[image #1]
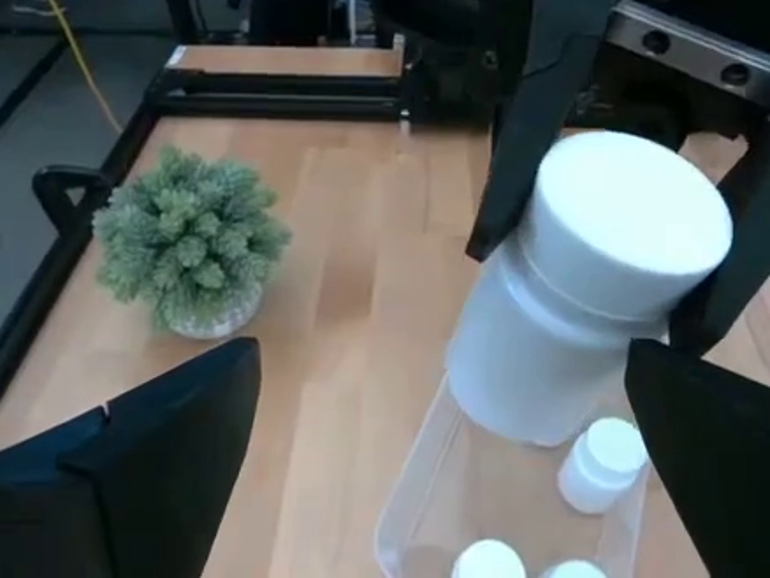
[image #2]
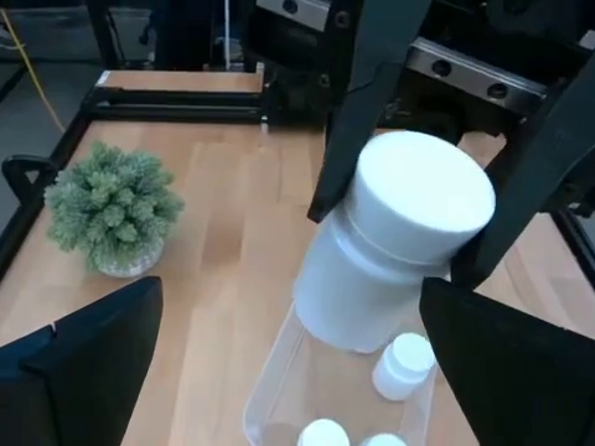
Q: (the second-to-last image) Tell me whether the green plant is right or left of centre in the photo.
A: Left
